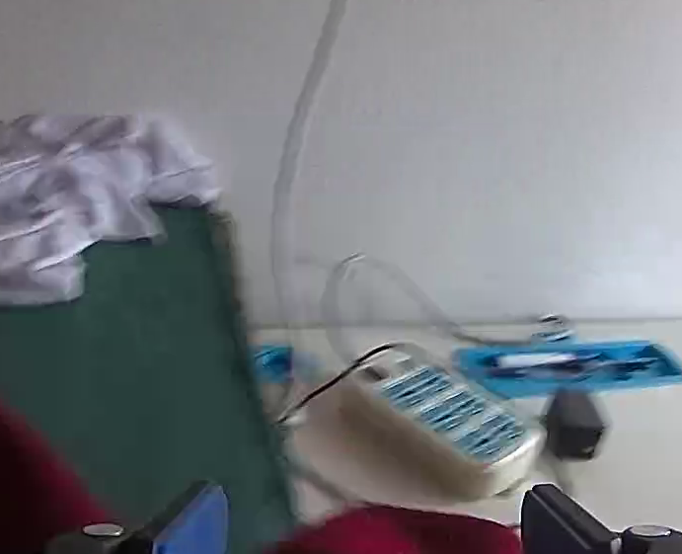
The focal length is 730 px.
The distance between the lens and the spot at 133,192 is 56.3cm.
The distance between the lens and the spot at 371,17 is 65.9cm.
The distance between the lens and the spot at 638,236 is 83.3cm.
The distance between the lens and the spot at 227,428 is 35.7cm.
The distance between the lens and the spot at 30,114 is 64.1cm.
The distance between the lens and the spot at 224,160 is 69.7cm.
